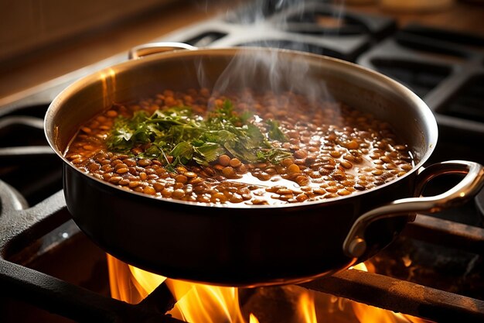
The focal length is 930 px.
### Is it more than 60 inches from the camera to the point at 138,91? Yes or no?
no

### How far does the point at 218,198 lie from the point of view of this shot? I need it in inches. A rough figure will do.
23 inches

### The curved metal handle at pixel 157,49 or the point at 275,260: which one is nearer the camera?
the point at 275,260

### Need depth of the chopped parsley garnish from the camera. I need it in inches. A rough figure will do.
25 inches

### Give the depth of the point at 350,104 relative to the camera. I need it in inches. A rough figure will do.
29 inches

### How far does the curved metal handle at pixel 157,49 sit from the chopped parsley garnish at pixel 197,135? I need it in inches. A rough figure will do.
5 inches

